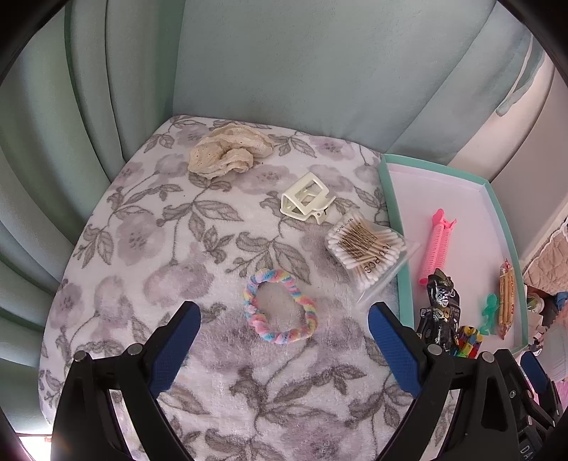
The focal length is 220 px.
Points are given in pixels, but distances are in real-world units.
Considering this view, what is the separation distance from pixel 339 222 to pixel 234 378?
0.177m

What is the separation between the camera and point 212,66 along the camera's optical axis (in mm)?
235

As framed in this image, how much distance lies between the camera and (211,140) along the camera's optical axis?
0.244 m

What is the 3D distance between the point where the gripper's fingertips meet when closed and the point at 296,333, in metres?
0.043

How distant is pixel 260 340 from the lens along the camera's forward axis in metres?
0.174

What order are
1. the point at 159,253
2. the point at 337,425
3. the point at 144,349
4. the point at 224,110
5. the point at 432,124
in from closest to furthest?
the point at 144,349 → the point at 337,425 → the point at 159,253 → the point at 432,124 → the point at 224,110

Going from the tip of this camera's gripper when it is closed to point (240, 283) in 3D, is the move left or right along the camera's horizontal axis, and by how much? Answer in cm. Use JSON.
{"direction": "left", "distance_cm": 3.9}

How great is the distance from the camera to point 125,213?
0.219m

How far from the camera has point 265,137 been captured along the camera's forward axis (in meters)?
0.257

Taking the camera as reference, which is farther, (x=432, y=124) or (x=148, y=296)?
(x=432, y=124)

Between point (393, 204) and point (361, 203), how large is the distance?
1.73 inches

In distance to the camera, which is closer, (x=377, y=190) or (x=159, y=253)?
(x=159, y=253)

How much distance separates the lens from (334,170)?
0.965ft

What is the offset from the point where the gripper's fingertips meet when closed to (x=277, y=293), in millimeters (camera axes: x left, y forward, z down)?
(4, 67, 11)

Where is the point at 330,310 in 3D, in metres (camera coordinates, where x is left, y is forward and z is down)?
(-0.044, 0.194, 0.062)

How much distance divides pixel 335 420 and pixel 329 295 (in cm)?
12.1

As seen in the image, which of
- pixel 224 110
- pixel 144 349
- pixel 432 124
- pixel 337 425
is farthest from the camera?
pixel 224 110

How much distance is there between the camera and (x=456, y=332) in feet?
0.502

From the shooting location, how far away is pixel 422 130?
26.0 cm

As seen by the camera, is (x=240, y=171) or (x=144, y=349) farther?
(x=240, y=171)

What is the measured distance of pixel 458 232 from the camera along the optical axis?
9.33 inches

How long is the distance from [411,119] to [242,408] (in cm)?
42.1

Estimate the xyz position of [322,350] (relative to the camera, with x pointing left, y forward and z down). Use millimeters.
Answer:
(-35, 174, 94)

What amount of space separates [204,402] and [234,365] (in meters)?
0.045

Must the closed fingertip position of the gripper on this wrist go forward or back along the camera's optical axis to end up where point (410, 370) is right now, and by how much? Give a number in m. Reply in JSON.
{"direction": "back", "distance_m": 0.070}

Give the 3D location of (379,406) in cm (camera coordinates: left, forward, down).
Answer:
(-9.1, 14.7, 15.3)

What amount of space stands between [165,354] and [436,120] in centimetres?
40.2
